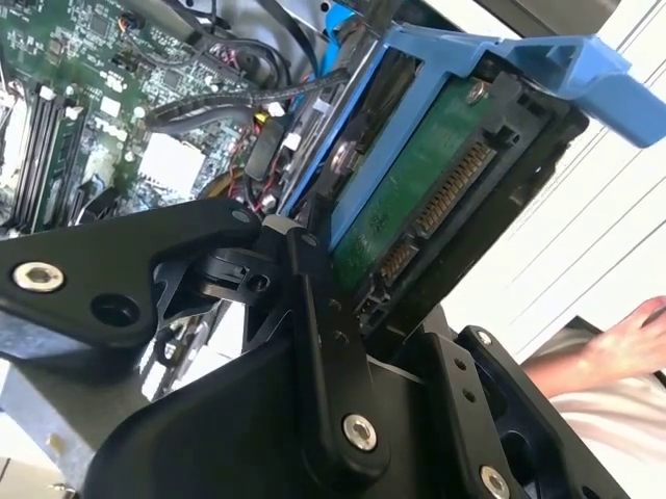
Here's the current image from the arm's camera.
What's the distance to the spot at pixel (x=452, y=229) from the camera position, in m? That's 0.097 m.
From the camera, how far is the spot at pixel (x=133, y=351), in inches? Roughly 2.6 in from the viewpoint.
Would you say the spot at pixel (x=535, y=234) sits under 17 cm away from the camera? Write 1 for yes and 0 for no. 0
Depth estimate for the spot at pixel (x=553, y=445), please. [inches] The spot at pixel (x=553, y=445) sits about 3.5 in away.
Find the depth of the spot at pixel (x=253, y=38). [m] 0.311 m.
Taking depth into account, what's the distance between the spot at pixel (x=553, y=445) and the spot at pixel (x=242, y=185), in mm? It comes to 254 mm.
